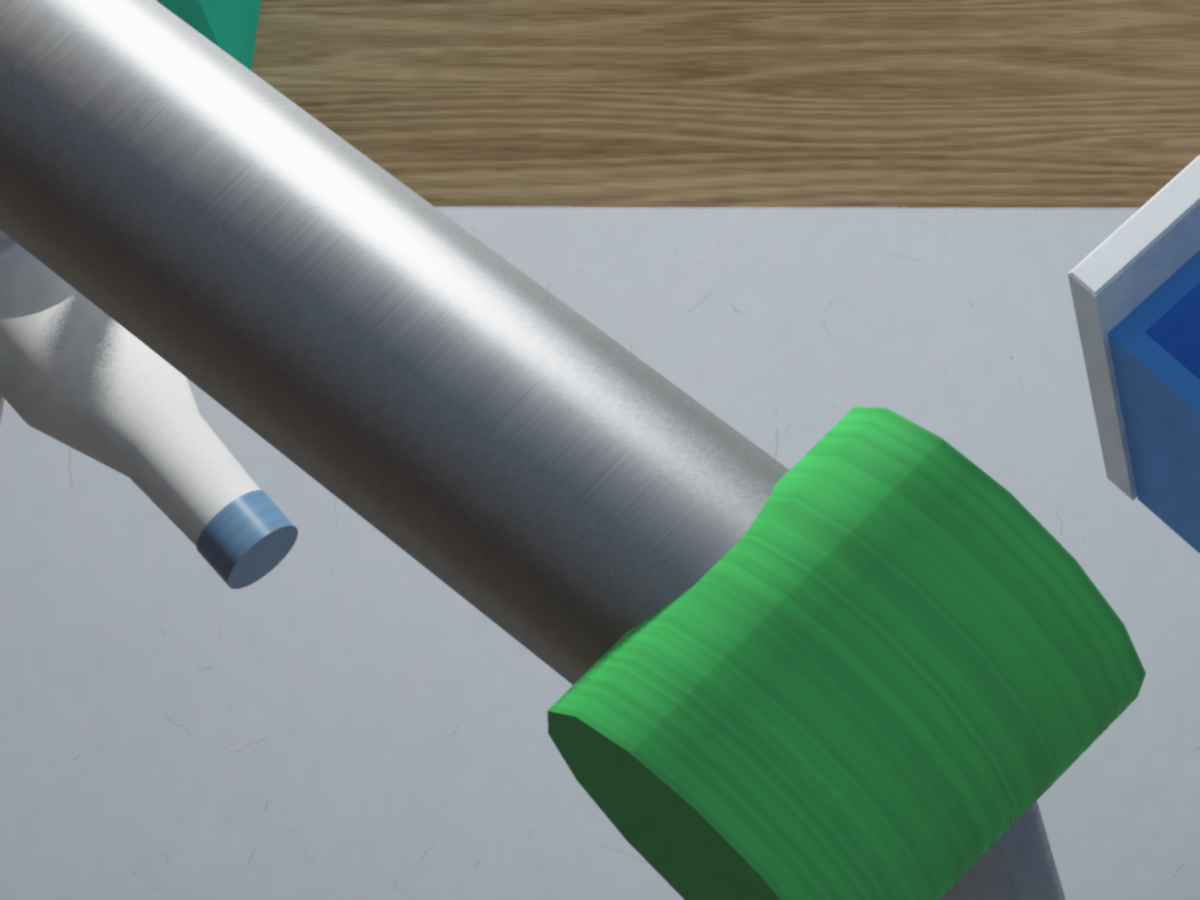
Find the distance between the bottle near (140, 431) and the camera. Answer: 1.84 m
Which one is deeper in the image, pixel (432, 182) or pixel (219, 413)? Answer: pixel (432, 182)
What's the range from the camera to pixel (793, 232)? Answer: 2.24 m
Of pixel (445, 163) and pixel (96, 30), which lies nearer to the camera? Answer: pixel (96, 30)
